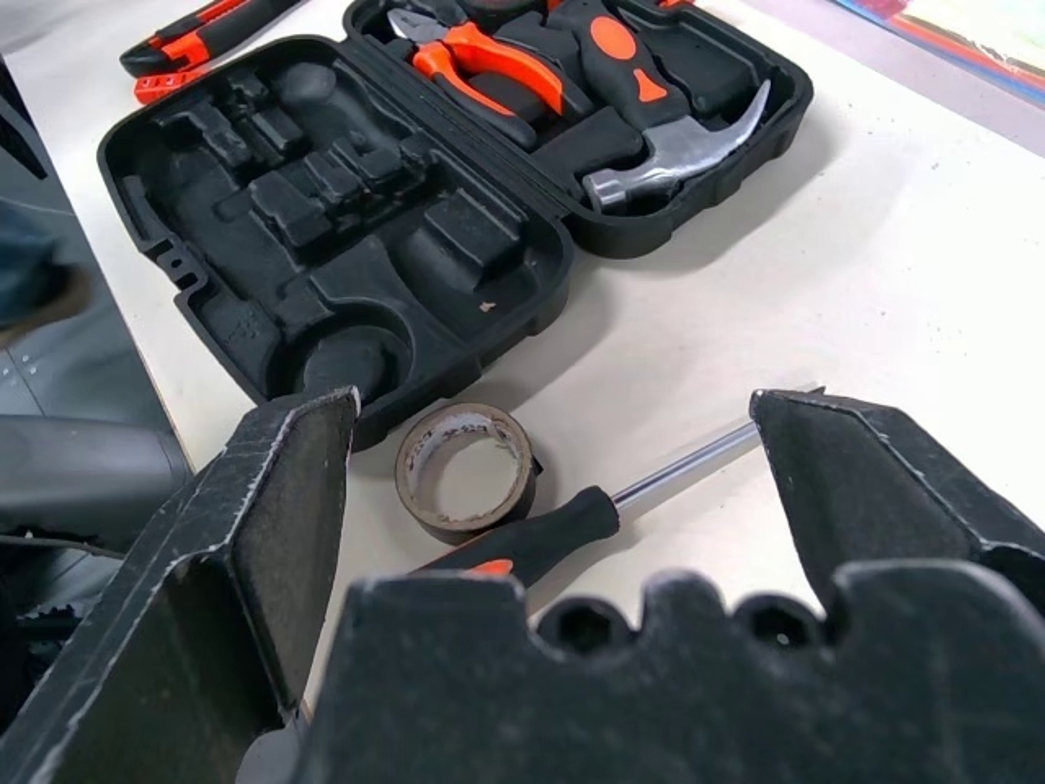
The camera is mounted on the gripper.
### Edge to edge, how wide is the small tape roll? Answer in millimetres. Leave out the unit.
49

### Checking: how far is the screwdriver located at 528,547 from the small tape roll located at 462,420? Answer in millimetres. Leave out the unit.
57

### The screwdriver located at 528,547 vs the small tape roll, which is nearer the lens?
screwdriver

